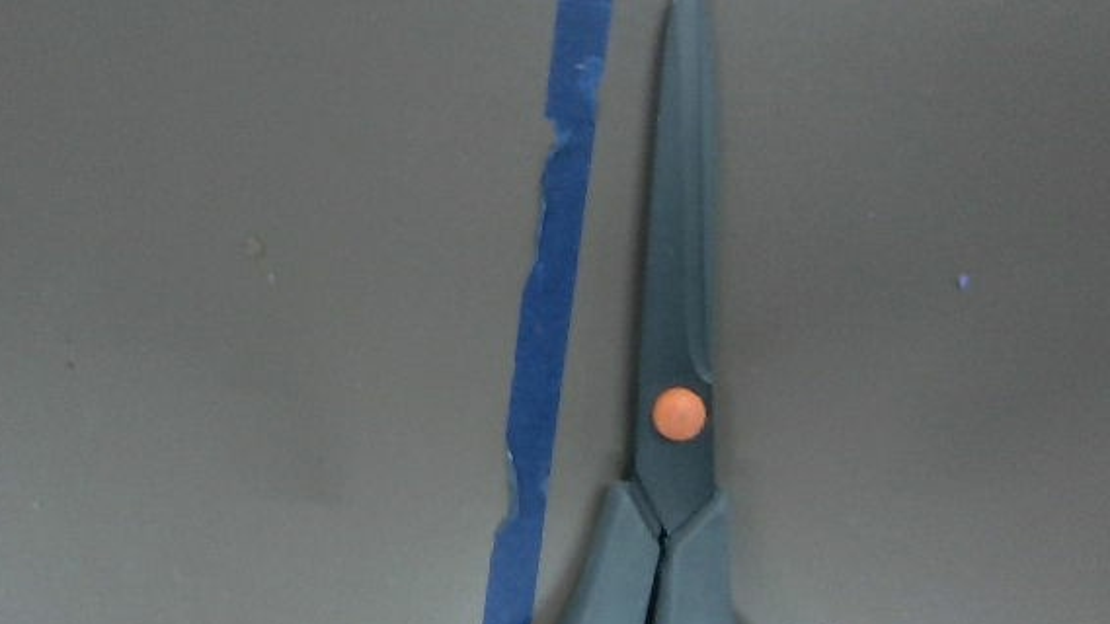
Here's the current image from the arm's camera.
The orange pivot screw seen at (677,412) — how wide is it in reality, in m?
0.011 m
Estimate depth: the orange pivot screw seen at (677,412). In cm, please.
17.5 cm
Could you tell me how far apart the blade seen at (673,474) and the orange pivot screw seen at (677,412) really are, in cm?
1.3 cm
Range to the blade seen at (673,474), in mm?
178 mm
